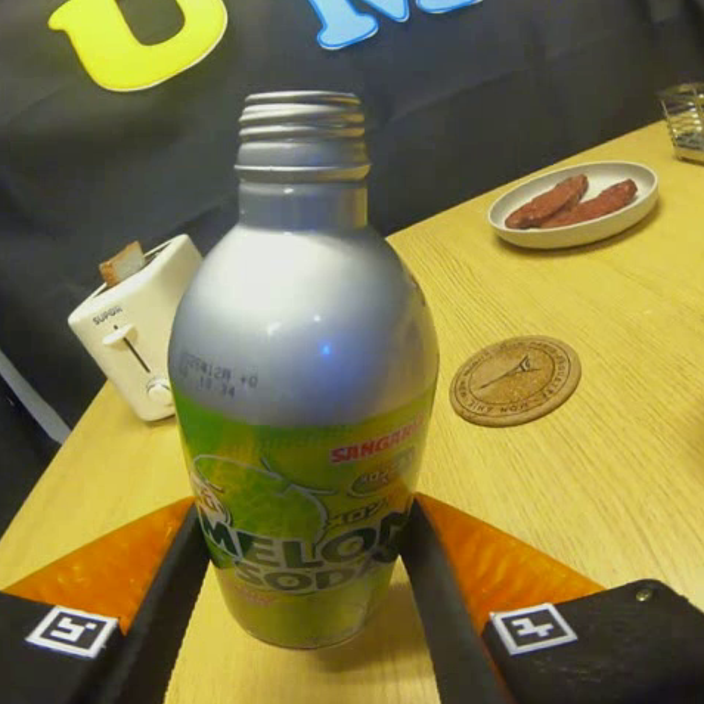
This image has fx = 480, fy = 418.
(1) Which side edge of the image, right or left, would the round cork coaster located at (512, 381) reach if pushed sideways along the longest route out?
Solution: left
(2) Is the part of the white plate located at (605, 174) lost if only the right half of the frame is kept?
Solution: no
